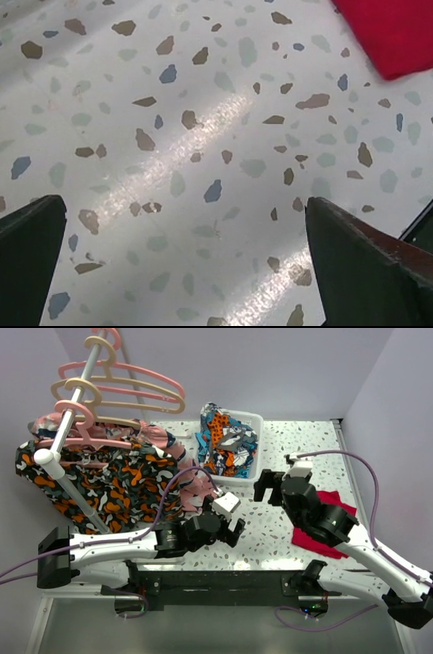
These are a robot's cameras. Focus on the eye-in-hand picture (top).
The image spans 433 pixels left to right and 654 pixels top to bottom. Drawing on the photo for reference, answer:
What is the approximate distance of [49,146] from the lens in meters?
0.314

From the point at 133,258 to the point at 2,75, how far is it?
177 millimetres

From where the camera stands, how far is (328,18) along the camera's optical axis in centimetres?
37.2

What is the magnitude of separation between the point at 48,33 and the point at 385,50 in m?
0.286

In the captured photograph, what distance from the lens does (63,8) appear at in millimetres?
342

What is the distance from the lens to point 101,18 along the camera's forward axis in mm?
344

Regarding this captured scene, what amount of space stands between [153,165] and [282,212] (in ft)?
0.349

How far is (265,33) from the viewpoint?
1.181 feet

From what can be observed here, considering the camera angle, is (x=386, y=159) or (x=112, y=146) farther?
(x=386, y=159)

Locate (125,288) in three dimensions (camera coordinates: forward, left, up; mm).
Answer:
(297, 65, -89)

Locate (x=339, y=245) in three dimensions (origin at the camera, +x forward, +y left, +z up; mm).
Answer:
(116, -34, -22)

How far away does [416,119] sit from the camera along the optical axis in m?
0.358

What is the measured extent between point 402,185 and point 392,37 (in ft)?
0.417

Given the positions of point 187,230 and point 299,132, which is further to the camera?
point 299,132

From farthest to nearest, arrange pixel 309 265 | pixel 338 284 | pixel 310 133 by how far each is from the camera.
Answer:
pixel 310 133
pixel 309 265
pixel 338 284

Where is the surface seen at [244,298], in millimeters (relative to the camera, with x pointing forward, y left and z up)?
(305, -20, -97)

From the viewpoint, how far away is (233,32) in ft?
1.169

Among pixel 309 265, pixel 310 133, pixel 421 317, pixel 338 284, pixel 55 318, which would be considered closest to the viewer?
pixel 421 317

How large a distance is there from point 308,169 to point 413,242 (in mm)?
99

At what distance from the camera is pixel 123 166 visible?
317 mm

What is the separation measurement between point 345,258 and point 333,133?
0.809 ft

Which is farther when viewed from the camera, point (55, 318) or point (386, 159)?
point (386, 159)

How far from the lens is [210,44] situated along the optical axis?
1.152ft
